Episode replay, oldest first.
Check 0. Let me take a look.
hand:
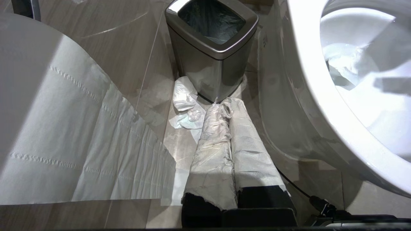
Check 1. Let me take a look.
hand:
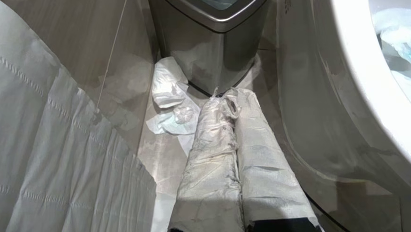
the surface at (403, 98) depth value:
13in.
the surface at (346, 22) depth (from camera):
14in.
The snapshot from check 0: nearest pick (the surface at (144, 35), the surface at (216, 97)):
The surface at (144, 35).
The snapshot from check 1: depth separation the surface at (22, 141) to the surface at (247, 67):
25in.
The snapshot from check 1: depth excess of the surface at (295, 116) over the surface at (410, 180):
15in.
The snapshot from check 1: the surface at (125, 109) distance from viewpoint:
23in.
